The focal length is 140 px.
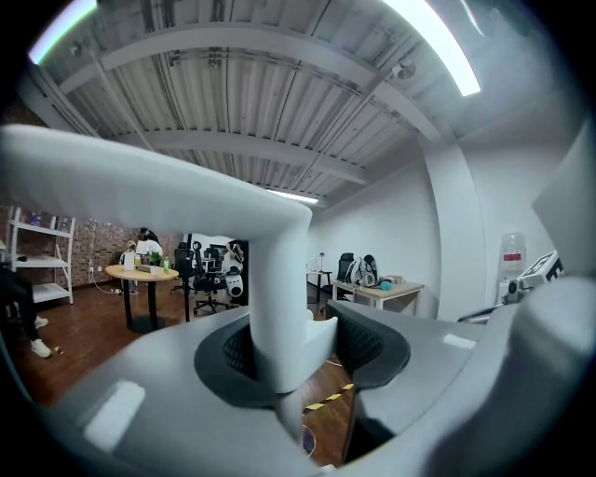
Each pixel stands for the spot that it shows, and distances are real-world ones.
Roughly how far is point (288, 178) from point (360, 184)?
1.768 metres

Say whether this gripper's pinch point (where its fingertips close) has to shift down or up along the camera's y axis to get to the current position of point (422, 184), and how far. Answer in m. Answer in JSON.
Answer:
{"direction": "up", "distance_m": 0.803}

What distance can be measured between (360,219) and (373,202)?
0.496m

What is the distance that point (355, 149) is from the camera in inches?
88.48

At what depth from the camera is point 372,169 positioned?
8.587ft

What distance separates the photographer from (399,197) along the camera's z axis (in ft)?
6.880

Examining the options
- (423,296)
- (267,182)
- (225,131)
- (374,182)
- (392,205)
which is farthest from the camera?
(267,182)

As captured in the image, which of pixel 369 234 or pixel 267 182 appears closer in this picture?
pixel 369 234

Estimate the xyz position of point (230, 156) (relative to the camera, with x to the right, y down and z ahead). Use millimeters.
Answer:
(-1419, -1586, 2534)

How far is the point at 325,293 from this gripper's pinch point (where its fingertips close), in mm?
4291

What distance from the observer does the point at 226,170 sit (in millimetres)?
3057

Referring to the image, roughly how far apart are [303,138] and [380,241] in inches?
92.01

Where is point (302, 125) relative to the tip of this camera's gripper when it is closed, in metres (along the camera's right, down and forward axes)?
(0.039, -1.703, 1.722)

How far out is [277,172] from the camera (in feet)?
10.421

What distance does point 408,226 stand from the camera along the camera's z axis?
1940 millimetres

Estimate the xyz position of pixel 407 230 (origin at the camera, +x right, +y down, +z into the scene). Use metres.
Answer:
(1.752, -0.047, 1.950)

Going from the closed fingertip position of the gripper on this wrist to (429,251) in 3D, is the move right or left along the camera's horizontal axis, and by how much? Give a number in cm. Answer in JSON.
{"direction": "right", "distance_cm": 185.6}

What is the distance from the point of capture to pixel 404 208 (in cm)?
201.2

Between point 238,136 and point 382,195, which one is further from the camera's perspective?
point 382,195

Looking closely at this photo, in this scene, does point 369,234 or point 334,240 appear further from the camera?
point 334,240

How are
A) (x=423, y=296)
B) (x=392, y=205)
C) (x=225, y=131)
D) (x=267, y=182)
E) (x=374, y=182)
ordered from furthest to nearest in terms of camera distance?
(x=267, y=182), (x=374, y=182), (x=392, y=205), (x=225, y=131), (x=423, y=296)

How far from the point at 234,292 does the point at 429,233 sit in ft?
11.030

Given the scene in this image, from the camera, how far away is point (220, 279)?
223.4 centimetres

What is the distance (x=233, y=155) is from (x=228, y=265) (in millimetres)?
2192

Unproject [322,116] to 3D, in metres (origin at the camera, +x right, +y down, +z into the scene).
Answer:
(0.336, -1.665, 1.653)

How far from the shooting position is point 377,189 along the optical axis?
8.471 ft

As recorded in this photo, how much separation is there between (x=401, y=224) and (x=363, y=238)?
0.951 meters
